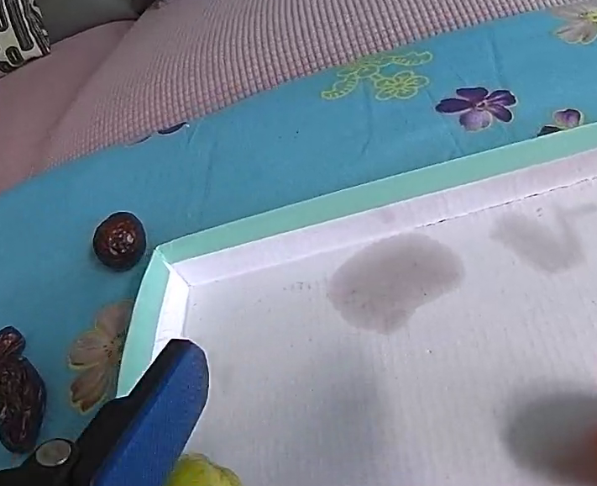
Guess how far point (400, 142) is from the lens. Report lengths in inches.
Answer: 11
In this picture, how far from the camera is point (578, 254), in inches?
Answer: 8
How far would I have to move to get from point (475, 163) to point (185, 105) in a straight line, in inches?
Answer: 13
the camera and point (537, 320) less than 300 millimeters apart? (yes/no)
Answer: yes
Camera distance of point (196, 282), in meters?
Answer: 0.27
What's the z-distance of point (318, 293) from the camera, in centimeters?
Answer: 23
